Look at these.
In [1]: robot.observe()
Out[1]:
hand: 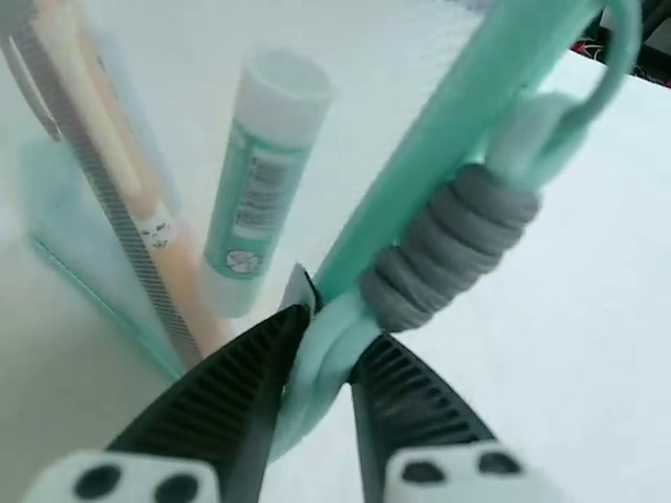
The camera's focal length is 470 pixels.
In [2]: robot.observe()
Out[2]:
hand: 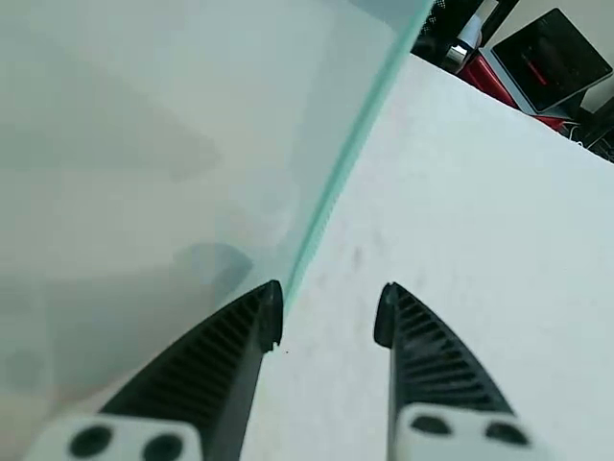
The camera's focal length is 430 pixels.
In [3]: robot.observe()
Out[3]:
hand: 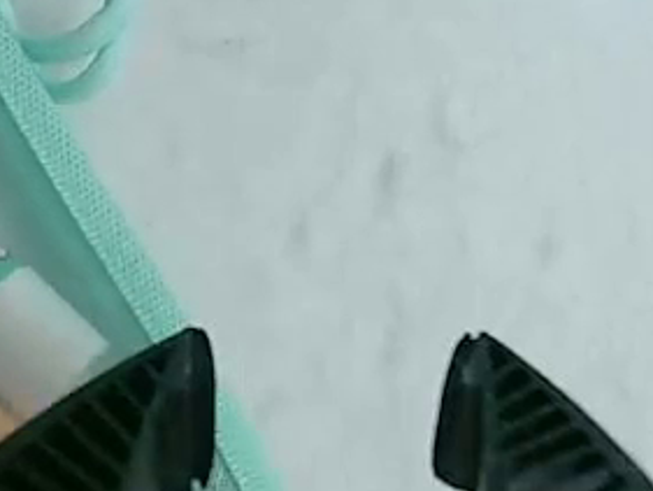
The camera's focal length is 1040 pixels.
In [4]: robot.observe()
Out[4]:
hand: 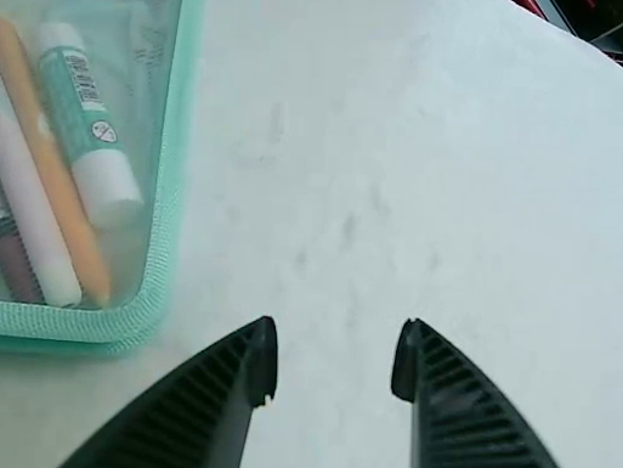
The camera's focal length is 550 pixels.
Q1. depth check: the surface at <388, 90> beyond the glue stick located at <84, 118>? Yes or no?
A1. Yes.

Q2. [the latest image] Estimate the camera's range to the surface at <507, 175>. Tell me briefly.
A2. Roughly 12.9 inches.

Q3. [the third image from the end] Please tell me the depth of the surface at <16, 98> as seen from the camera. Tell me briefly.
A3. About 10.2 inches.

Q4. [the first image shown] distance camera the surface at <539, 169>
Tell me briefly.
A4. Close to 3.5 inches.

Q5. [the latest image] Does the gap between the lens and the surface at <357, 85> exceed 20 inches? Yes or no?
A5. No.

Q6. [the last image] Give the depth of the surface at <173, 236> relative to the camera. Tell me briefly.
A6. Estimated at 8.9 inches.

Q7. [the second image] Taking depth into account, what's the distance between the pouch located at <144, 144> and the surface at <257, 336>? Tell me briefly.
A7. About 7.8 inches, straight-line.

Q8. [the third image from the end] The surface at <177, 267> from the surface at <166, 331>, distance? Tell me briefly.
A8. About 1.4 inches, straight-line.

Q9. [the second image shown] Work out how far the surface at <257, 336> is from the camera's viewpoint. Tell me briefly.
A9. Somewhere near 4.7 inches.

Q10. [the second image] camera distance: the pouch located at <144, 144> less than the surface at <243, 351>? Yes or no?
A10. No.

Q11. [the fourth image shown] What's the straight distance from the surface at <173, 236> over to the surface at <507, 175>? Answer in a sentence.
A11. My estimate is 8.1 inches.

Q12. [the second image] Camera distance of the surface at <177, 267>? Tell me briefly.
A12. Around 9.3 inches.

